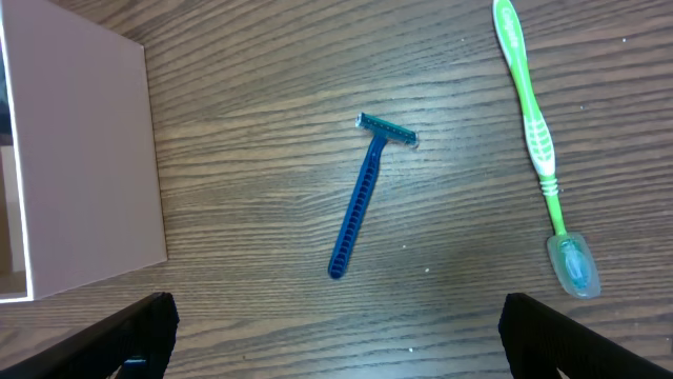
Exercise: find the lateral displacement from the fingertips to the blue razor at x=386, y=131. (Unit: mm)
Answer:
34 millimetres to the right
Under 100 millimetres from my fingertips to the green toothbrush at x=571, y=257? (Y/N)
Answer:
N
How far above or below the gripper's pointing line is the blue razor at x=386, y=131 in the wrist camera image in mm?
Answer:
11 millimetres up
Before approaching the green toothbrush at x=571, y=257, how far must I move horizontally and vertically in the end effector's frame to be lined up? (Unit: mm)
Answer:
133 millimetres to the right / 43 millimetres down
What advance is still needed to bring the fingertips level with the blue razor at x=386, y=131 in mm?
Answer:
152 millimetres
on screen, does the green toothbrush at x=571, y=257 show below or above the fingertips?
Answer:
above
